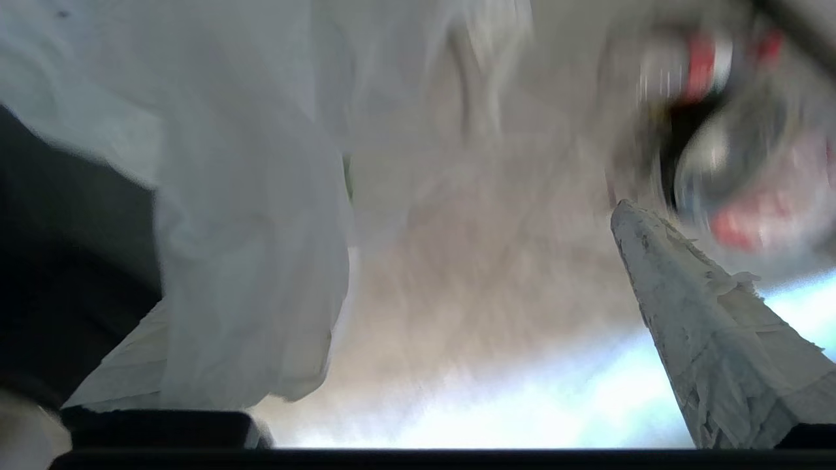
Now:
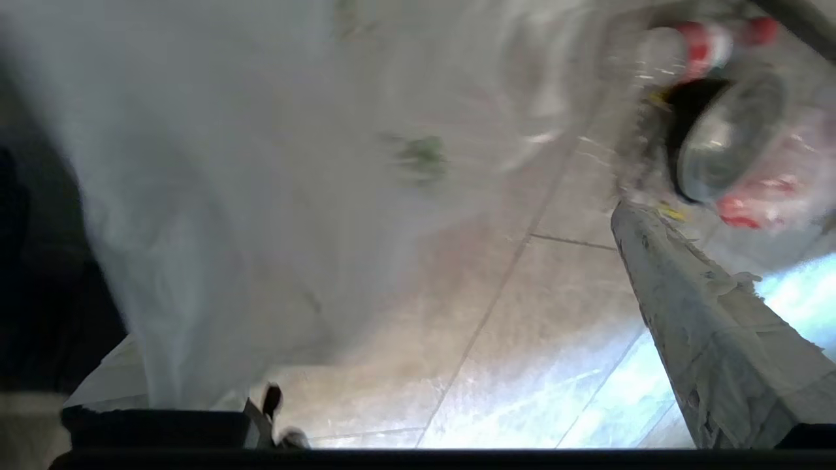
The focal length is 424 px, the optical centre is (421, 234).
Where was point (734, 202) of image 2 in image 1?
[727, 217]
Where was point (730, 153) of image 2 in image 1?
[726, 168]
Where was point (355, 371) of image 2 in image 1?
[335, 366]
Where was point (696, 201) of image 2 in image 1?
[689, 214]
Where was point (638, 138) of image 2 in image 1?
[634, 149]
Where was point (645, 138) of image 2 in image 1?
[640, 151]
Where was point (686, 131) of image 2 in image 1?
[683, 145]
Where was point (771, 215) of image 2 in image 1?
[762, 231]
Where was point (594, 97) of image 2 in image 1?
[591, 105]
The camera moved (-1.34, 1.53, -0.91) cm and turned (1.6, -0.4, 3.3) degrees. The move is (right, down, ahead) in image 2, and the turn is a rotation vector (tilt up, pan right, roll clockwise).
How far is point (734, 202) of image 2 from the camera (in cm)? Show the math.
Same point in image 1: (727, 217)
Lens distortion: small
Without the rotation = (727, 217) rotated by (-1.6, 0.4, -3.3) degrees = (730, 211)
Parallax in y = 211 - 202 = 9 px, too small to triangulate
Estimated depth ≈ 63.8 cm
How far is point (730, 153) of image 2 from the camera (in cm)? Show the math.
Same point in image 1: (726, 168)
Lens distortion: small
Without the rotation = (726, 168) rotated by (-1.6, 0.4, -3.3) degrees = (725, 162)
Parallax in y = 162 - 153 = 9 px, too small to triangulate
Estimated depth ≈ 53.9 cm
